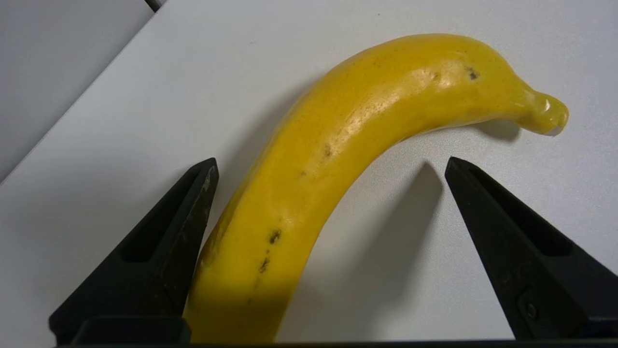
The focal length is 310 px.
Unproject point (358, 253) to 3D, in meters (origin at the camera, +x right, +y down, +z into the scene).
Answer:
(0.022, 0.034, 0.137)

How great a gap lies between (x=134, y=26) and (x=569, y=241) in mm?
182

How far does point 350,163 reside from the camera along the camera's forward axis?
0.10 m

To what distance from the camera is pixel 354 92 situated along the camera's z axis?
0.10m

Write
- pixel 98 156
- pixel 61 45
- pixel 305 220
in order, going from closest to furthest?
pixel 305 220 → pixel 61 45 → pixel 98 156

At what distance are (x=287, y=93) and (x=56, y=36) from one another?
3.60 inches

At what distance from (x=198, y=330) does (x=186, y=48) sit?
4.83 inches

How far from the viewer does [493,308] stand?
0.14 meters

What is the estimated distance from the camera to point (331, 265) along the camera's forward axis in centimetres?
13.7

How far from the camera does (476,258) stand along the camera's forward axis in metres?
0.14

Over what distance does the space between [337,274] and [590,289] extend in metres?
0.09

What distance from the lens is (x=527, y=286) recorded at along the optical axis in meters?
0.08

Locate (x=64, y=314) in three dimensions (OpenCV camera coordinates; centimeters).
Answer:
(-4.9, 2.8, 6.1)

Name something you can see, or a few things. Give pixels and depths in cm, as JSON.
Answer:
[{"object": "banana", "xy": [309, 188], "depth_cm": 9.7}]

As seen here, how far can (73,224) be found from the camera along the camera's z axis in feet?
0.45

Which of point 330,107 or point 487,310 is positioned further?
point 487,310

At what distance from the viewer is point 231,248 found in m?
0.09

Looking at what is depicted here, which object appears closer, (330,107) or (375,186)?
(330,107)
